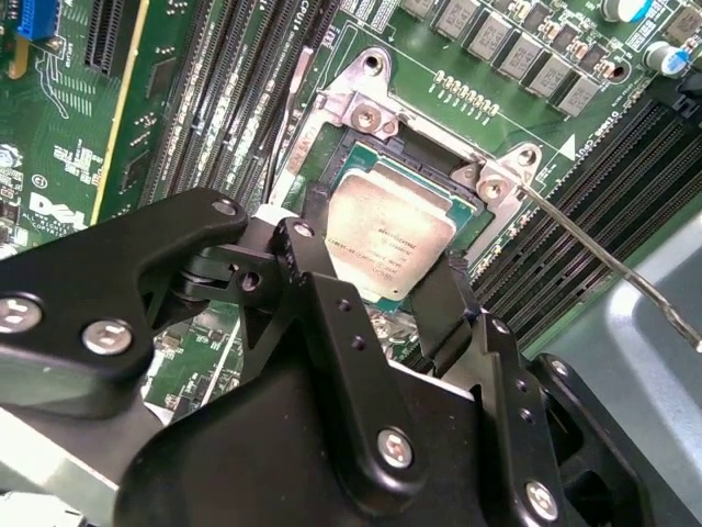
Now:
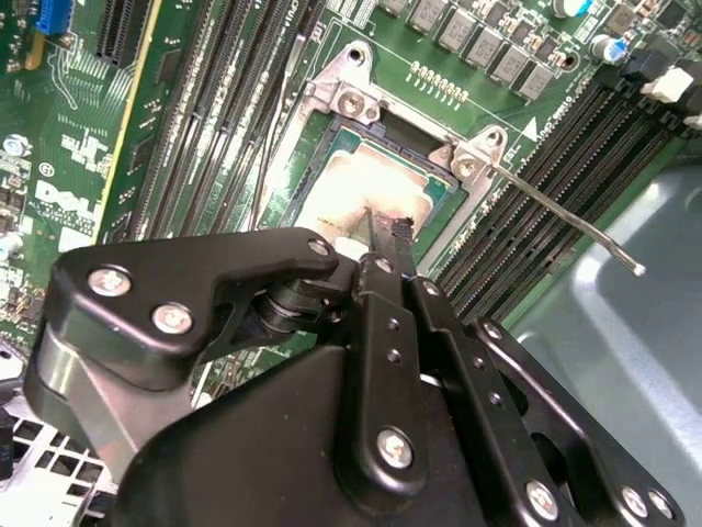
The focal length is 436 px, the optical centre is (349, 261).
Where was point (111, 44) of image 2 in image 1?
[100, 51]
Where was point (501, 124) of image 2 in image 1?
[535, 141]
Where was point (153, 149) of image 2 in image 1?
[149, 163]
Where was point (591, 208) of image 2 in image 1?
[633, 234]
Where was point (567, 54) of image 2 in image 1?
[617, 63]
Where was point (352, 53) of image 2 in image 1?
[369, 60]
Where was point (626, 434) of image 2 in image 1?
hidden
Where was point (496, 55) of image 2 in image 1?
[533, 65]
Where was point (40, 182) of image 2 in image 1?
[33, 194]
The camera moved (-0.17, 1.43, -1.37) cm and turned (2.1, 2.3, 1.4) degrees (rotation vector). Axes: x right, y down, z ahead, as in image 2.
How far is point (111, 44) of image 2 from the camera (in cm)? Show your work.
Same point in image 1: (100, 51)
Lens distortion: small
Corrected for the turn = (100, 51) rotated by (-2.1, -2.3, -1.4) degrees = (76, 72)
Shift in x = 76 - 111 = -35 px
Pixels from centre = 76 - 349 = -273 px
Depth = (focal length · move right - pixels from centre · move ahead) / shift = (436 · (-0.17) - (-273) · (-1.37)) / (-35) = (-74.12 - 374.01) / (-35) = -448.13 / (-35) = 12.8 cm
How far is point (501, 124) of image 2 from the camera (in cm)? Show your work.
Same point in image 1: (535, 141)
Lens distortion: small
Corrected for the turn = (535, 141) rotated by (-2.1, -2.3, -1.4) degrees = (510, 156)
Shift in y = 156 - 124 = 32 px
Pixels from centre = 156 - 261 = -105 px
Depth = (focal length · move down - pixels from centre · move ahead) / shift = (436 · 1.43 - (-105) · (-1.37)) / 32 = (623.48 - 143.85) / 32 = 479.63 / 32 = 15.0 cm
